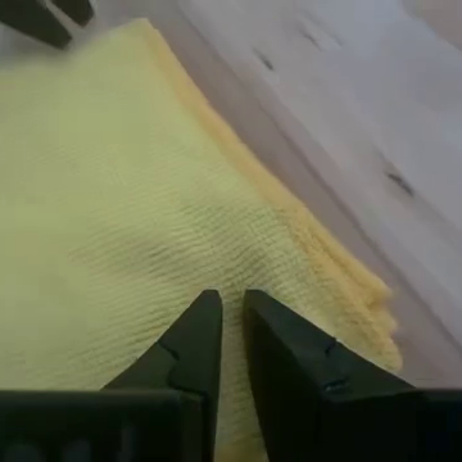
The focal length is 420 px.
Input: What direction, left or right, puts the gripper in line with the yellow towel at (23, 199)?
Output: left
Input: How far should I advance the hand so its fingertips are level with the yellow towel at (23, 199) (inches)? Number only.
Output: 1.3
